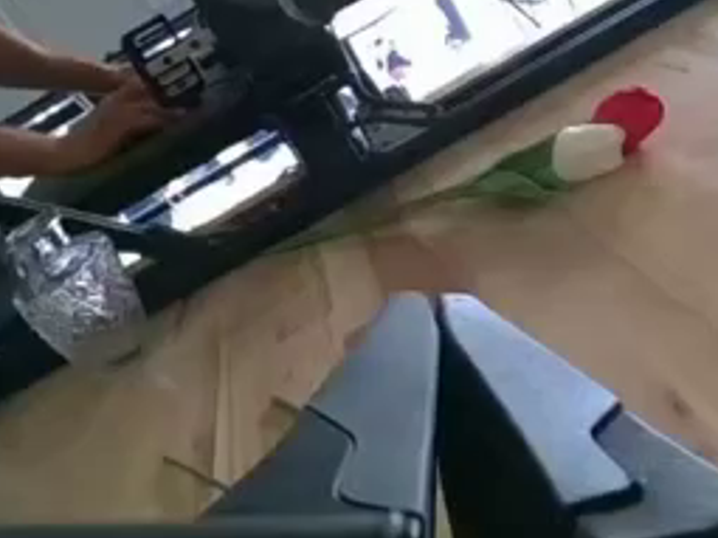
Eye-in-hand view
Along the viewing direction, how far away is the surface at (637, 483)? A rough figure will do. Approximately 0.06 metres.
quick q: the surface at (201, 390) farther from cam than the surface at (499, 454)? Yes.
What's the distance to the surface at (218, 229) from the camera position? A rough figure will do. The surface at (218, 229) sits about 0.77 metres away.
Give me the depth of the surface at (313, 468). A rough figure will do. 0.07 metres or so.
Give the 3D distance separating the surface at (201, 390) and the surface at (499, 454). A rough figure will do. 0.54 metres
